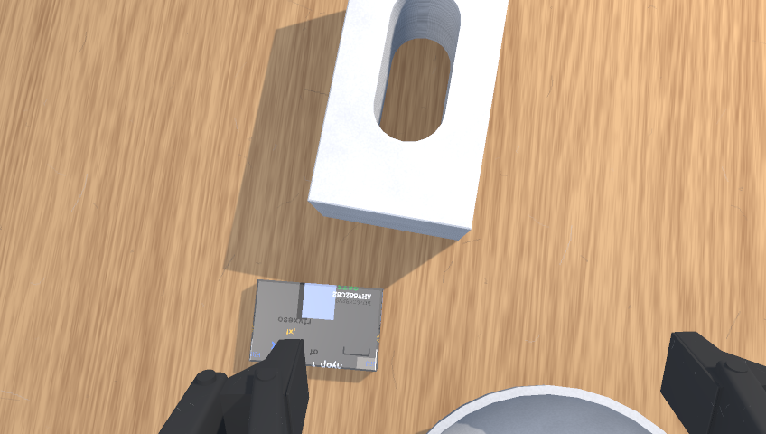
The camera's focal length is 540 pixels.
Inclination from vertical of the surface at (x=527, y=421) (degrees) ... 51
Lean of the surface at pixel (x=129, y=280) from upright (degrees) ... 90
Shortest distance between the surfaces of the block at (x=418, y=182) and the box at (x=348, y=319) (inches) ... 1.0
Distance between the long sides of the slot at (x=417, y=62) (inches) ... 1.0
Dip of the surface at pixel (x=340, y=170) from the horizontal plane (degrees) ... 0
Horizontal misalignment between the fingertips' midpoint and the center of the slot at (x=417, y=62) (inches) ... 4.1
